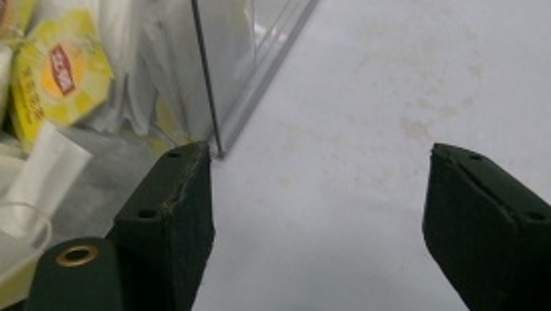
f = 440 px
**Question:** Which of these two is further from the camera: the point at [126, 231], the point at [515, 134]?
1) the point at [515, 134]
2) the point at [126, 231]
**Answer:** 1

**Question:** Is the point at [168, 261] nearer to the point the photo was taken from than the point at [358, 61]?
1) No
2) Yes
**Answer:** 2

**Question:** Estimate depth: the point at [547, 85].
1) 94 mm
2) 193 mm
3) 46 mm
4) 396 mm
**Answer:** 2

